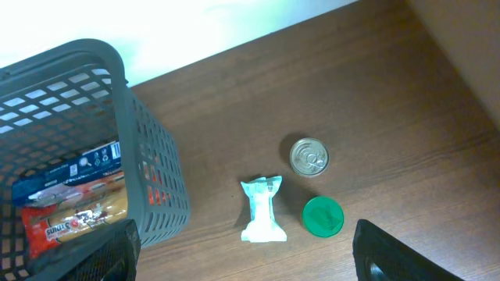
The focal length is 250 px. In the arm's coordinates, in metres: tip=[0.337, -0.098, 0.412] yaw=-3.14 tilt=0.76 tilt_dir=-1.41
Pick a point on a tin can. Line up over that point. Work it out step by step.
Tin can: at (309, 157)
Going straight down, the gripper lands at: (278, 226)
Gap right in the image ≈ 0.063 m
Gap up in the image ≈ 0.128 m
Image right, in the arm's axes = (cos(yaw), sin(yaw)) = (cos(-3.14), sin(-3.14)) = (-1.000, -0.002)
Image up, in the arm's axes = (-sin(yaw), cos(yaw)) = (0.002, -1.000)
Move = gap right × image right + gap up × image up = 0.063 × (-1.000, -0.002) + 0.128 × (0.002, -1.000) = (-0.063, -0.128) m
Goal = tip + move = (0.337, -0.098) + (-0.063, -0.128) = (0.274, -0.226) m
Distance to move = √((-0.063)² + (-0.128)²) = 0.143 m
Lined up already (within 0.02 m)? 0.143 ≥ 0.02, so no
